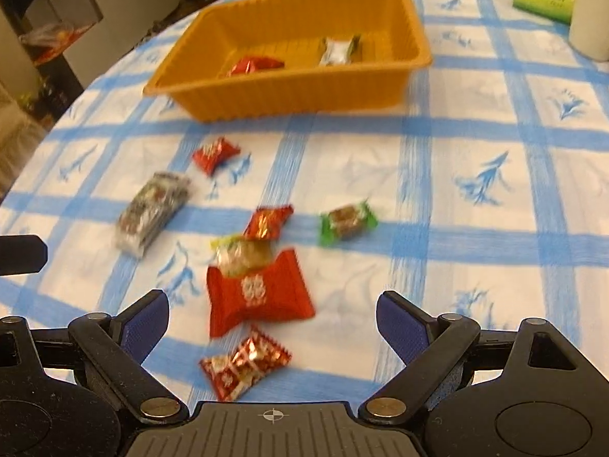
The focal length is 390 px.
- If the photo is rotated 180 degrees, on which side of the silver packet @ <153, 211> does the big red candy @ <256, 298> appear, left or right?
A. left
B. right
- A
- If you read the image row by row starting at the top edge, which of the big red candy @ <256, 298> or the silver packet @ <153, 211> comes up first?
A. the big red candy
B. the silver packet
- B
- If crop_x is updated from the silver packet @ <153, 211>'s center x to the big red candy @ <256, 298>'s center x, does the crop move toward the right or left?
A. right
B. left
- A
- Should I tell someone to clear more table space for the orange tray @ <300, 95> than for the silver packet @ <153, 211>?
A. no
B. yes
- B
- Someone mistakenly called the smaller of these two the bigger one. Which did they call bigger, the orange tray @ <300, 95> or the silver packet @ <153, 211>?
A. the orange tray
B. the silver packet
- B
